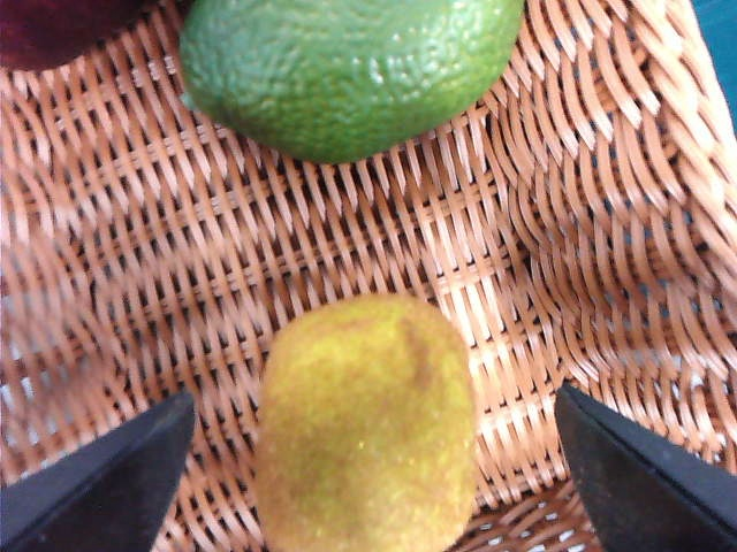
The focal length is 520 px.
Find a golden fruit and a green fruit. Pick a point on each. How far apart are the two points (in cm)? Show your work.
Golden fruit: pixel (365, 424), depth ≈ 11.1 cm
Green fruit: pixel (344, 69), depth ≈ 11.2 cm
Offset across the image ≈ 7.6 cm
Depth offset = 11.2 - 11.1 = 0.1 cm
Distance = √(offset across the image² + depth offset²) = √(7.6² + 0.1²) = 7.6 cm
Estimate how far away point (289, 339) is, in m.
0.118
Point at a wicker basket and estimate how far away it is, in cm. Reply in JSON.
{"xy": [645, 229], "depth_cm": 12.4}
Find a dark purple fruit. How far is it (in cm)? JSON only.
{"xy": [59, 23], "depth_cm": 12.4}
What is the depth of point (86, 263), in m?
0.159
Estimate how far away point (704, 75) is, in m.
0.109
